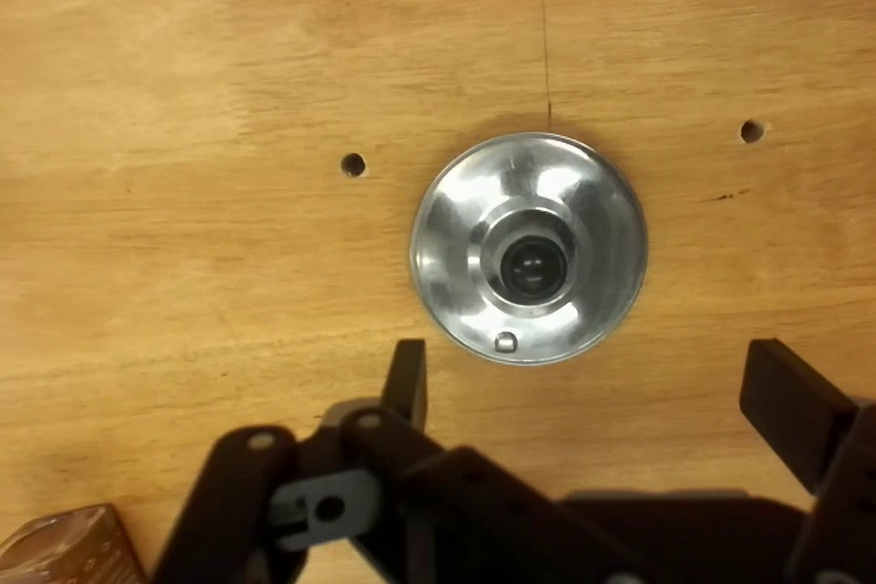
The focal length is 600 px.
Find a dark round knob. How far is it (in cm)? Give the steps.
Location: (533, 270)
Endpoints: (500, 270), (566, 270)
Size in pixels = 566 - 500 = 66 px
Real size: about 2.6 cm
Depth = focal length * real size / size in pixels = 600 * 2.6 / 66 = 23.6 cm
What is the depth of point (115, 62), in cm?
23.0
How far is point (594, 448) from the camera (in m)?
0.273
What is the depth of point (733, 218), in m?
0.246
